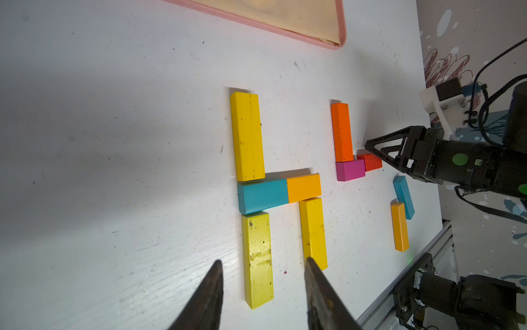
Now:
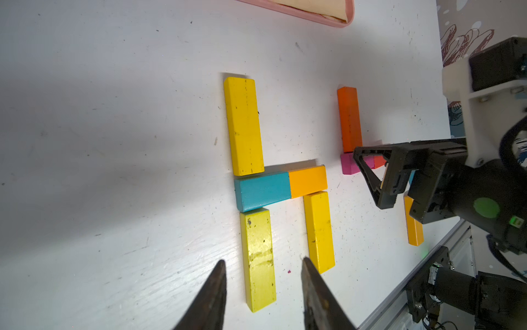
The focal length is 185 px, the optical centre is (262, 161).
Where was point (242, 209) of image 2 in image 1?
[244, 212]
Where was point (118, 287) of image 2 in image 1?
[130, 281]
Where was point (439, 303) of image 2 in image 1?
[423, 307]
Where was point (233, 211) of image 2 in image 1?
[236, 213]
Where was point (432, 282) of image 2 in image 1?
[417, 286]
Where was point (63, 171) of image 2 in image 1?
[86, 172]
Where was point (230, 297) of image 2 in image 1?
[230, 295]
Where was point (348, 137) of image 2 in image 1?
[340, 148]
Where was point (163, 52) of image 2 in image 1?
[178, 68]
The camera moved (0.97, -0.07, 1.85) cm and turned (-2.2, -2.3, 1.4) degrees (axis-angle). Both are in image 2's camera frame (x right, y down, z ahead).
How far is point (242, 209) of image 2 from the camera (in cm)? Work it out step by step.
In image 1: (244, 212)
Lens distortion: small
Without the rotation = (244, 212) rotated by (2.2, 2.3, -1.4) degrees = (253, 205)
Shift in x = 253 - 242 = 11 px
Pixels from centre = 253 - 262 = -9 px
Depth = (focal length · move right - pixels from centre · move ahead) / shift = (185 · 0.97 - (-9) · 1.85) / 11 = (179.45 - (-16.65)) / 11 = 196.1 / 11 = 17.8 cm
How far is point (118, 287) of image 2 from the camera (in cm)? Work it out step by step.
In image 1: (130, 281)
Lens distortion: small, but non-square pixels can throw off triangulation
Depth ≈ 13.9 cm
